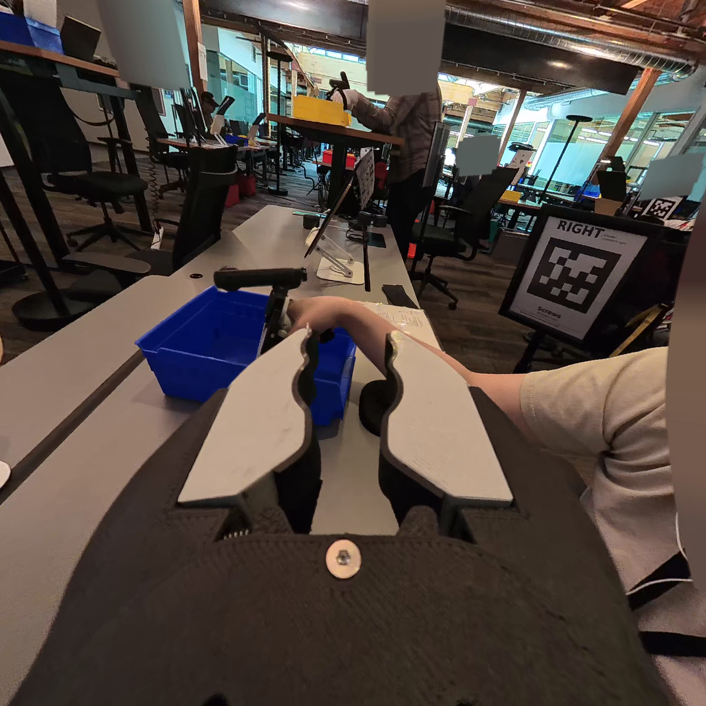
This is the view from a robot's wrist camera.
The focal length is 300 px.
Work out how far the surface at column 246, row 473 is from the camera's viewpoint. Use metres. Digits only.
Answer:
0.07
Work out how far the surface at column 488, row 314 is from the camera's viewpoint. Use metres. Digits only.
Answer:
2.62
Work out how far the surface at column 146, row 270 is from the camera's viewpoint. Use metres. Digits only.
Answer:
1.01
